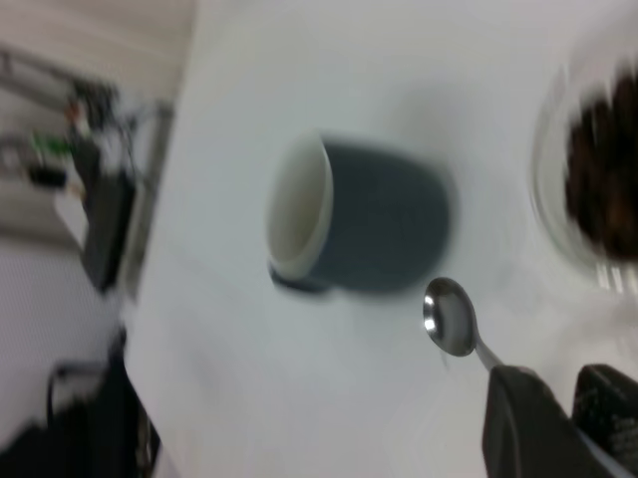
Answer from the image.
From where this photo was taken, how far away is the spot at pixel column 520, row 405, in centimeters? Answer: 10.5 centimeters
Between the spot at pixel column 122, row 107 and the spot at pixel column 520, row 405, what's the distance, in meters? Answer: 1.691 meters
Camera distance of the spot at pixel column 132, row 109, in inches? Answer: 61.2 inches
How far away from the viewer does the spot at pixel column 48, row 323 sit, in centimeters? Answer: 289.4 centimeters
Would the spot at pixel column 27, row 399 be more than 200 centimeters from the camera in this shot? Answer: Yes
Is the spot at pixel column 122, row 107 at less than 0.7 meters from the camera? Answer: No
